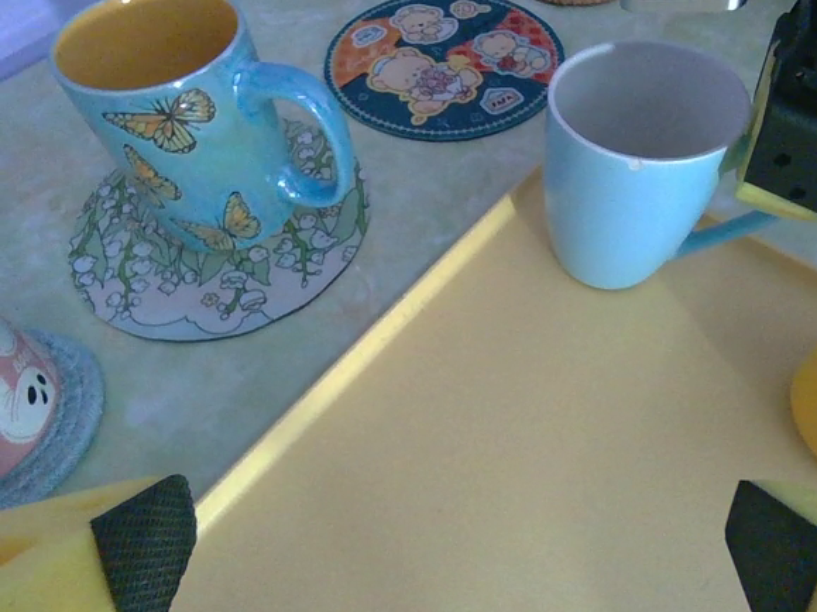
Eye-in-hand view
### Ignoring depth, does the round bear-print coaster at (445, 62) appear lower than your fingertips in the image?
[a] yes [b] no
b

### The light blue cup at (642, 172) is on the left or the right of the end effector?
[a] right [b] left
a

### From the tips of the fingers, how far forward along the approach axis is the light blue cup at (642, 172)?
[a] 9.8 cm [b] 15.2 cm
b

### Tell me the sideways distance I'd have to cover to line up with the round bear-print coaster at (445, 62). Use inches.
left: 0.5 in

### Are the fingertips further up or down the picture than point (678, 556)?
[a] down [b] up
b

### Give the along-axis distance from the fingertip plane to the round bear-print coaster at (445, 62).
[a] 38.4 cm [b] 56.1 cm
a

